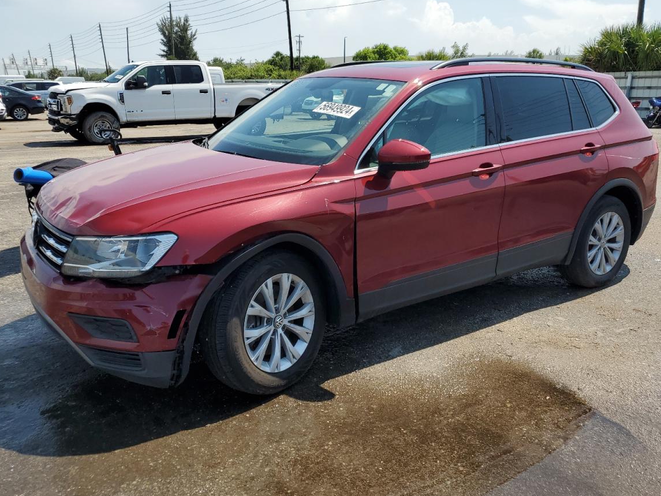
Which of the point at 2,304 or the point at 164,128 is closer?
the point at 2,304

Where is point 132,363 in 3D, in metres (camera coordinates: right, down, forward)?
(-0.94, 0.55, 2.91)

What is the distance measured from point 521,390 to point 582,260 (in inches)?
71.3

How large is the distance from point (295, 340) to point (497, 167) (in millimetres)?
1812

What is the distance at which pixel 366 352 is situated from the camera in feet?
12.9

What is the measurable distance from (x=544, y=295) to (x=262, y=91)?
13825mm

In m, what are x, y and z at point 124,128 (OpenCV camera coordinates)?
(-6.15, -3.58, 18.21)

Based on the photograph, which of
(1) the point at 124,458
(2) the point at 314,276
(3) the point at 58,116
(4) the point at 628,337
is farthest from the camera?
(3) the point at 58,116

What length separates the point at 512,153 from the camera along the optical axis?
13.7ft

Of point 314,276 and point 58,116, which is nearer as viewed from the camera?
point 314,276

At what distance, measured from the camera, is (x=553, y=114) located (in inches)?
180

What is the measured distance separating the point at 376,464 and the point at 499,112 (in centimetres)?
258

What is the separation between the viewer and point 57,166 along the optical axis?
5.31 metres

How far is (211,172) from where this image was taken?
335cm

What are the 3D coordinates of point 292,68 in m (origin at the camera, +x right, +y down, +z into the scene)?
(-3.07, -14.73, 49.71)

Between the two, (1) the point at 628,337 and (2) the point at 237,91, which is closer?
(1) the point at 628,337

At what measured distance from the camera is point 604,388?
11.5 ft

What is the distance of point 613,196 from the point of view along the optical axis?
4989 mm

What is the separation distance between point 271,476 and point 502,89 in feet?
9.91

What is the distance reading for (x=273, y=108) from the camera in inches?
173

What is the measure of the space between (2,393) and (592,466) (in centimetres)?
306

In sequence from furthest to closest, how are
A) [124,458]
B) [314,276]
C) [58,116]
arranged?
1. [58,116]
2. [314,276]
3. [124,458]

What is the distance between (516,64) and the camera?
458 cm
